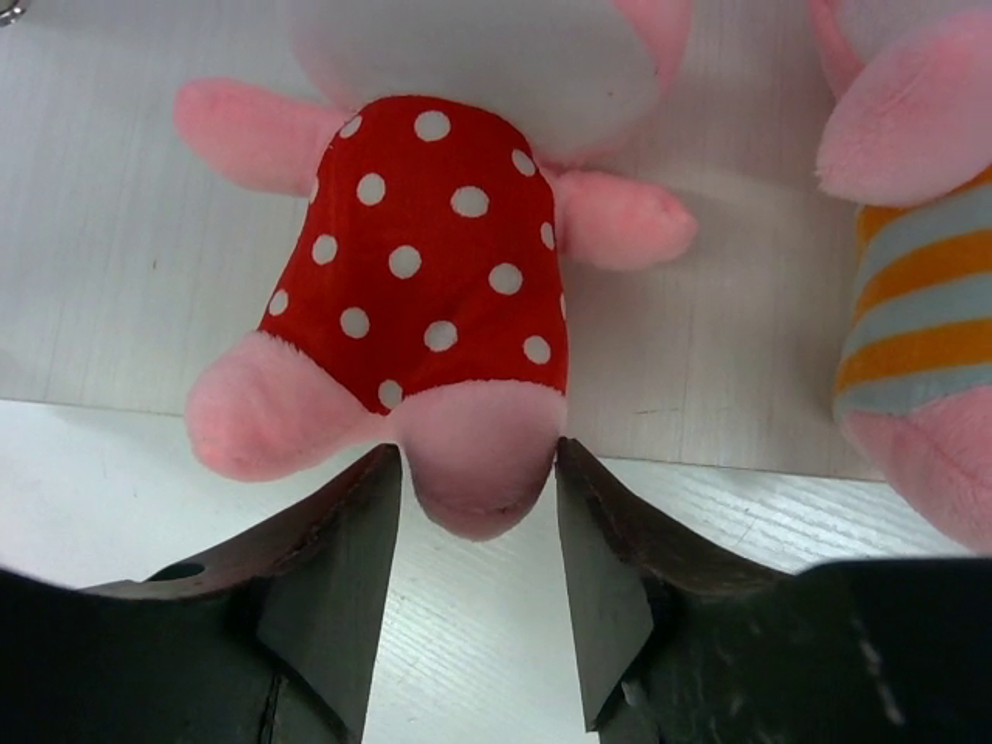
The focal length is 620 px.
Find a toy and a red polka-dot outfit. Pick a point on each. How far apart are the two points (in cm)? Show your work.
Toy: pixel (411, 329), depth ≈ 13.7 cm
Red polka-dot outfit: pixel (422, 279), depth ≈ 13.5 cm
Gap across the image ≈ 1.1 cm
Depth gap = 13.7 - 13.5 = 0.2 cm
Straight-line distance = sqrt(gap across the image^2 + depth gap^2) = sqrt(1.1^2 + 0.2^2) = 1.1 cm
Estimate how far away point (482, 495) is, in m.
0.138
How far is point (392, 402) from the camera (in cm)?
14.0
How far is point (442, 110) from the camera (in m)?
0.136
